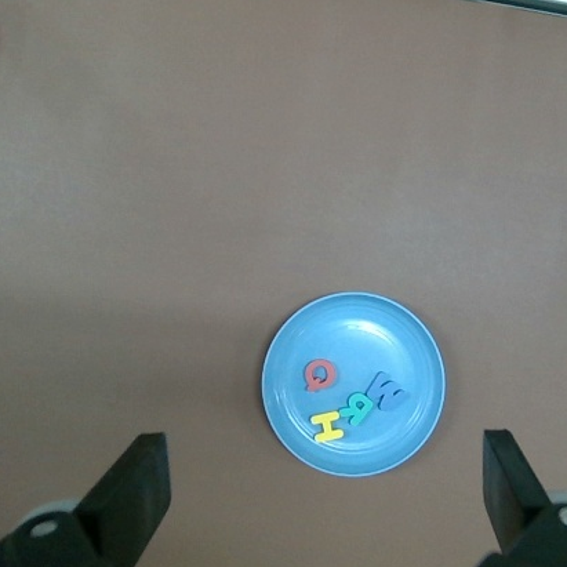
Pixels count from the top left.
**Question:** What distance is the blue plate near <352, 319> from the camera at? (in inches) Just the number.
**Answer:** 23.4

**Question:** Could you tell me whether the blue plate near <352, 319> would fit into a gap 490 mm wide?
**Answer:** Yes.

